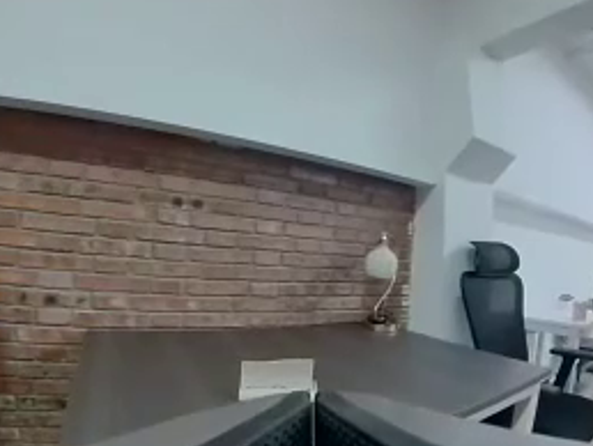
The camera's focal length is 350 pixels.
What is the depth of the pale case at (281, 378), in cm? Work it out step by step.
Actual span ≈ 16.8 cm
Endpoints: (239, 381), (314, 376)
Apparent span = √((314 − 239)² + (381 − 376)²) = 75 px
Distance = focal length × actual span / apparent span = 350 × 16.8 / 75 = 78.4 cm
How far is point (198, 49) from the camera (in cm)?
104.7
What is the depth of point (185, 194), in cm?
115.5
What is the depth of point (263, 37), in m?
1.166
